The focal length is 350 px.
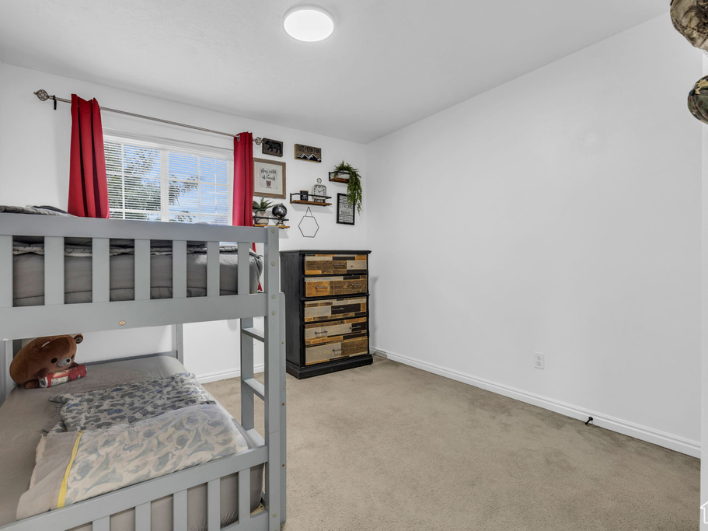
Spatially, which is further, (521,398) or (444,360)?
(444,360)

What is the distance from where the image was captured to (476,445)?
2062 millimetres

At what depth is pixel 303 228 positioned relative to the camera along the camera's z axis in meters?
3.79

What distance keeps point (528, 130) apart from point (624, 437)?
214 centimetres

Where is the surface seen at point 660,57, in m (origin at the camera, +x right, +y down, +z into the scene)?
(1.74, -1.19, 2.11)

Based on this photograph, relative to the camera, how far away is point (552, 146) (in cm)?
259

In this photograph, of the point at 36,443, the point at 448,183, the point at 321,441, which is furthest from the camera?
the point at 448,183

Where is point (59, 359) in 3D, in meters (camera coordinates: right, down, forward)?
(-1.77, 0.56, 2.02)

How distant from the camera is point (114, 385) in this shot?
1943mm

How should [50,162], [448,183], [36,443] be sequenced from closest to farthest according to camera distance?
[36,443], [50,162], [448,183]

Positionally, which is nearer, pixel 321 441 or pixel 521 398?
pixel 321 441

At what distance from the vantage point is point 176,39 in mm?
2137

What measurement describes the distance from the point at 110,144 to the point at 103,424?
2.35 meters

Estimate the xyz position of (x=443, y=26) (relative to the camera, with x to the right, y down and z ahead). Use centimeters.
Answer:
(53, -143, 214)

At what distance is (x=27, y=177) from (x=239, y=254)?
2.32 metres

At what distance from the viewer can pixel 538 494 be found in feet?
5.37

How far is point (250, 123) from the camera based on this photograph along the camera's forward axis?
3424 mm

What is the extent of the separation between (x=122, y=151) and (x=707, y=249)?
351cm

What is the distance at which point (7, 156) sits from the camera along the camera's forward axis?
7.68 ft

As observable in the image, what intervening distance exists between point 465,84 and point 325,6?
4.69 ft

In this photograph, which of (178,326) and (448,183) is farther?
(448,183)

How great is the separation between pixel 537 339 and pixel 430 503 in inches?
62.5

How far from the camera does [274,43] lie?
87.7 inches
